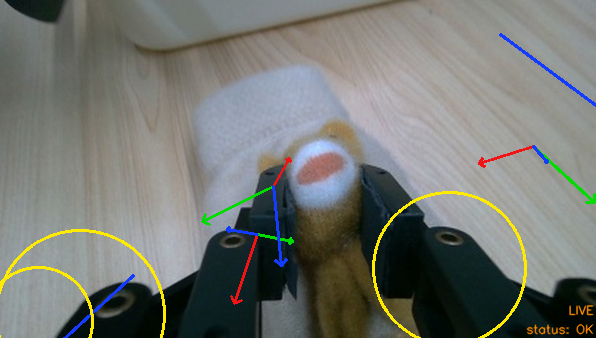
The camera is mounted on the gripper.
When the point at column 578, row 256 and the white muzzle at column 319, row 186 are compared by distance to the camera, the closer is the white muzzle at column 319, row 186.
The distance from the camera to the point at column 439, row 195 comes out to 7 inches.
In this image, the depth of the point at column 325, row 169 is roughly 3 inches.
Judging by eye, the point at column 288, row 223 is 3 inches from the camera.
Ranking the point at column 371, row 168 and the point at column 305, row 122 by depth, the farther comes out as the point at column 305, row 122.
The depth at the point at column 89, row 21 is 10 inches.
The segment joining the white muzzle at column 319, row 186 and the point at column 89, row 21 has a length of 10 inches.
